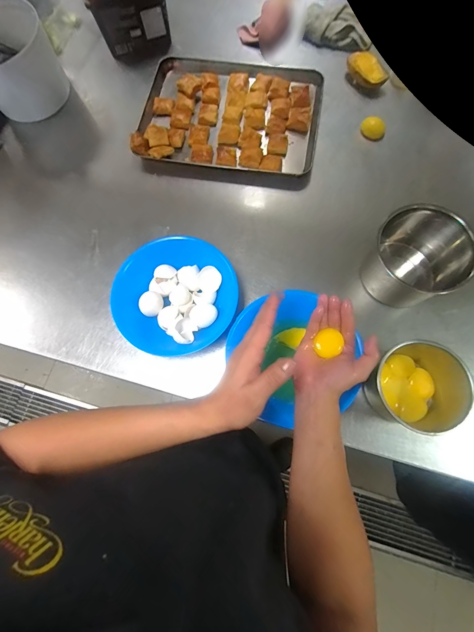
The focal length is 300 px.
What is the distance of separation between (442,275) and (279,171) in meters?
0.384

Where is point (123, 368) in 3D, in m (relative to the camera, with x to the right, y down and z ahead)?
(-0.212, 0.099, 0.555)

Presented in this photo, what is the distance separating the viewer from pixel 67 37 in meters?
0.820

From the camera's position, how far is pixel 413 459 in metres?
0.490

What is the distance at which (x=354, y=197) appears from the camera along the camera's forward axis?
634mm

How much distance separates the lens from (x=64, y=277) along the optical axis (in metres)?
0.605

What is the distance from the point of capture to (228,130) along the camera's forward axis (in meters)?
0.675

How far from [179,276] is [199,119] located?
41.2 centimetres

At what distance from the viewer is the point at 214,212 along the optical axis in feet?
2.102

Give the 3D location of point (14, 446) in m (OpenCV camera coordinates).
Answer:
(-0.227, 0.132, 0.302)

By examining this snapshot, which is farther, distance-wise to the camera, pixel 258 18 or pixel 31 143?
pixel 258 18

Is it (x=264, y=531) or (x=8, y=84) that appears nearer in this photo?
(x=264, y=531)

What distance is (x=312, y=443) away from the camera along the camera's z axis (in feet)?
1.179

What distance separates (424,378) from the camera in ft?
1.691

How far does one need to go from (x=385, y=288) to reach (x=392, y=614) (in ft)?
4.773

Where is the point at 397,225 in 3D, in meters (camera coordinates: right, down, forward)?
(0.270, -0.153, 0.500)

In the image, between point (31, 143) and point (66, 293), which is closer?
point (66, 293)

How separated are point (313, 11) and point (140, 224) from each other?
26.94 inches

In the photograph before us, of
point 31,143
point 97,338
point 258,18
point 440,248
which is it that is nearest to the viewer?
point 440,248

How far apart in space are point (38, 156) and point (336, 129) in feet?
2.276

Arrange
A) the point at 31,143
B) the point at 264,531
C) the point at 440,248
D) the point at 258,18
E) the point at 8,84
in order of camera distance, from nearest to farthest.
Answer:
the point at 264,531 < the point at 440,248 < the point at 8,84 < the point at 31,143 < the point at 258,18

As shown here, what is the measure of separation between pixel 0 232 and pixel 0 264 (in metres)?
0.079

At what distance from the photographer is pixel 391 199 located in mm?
632
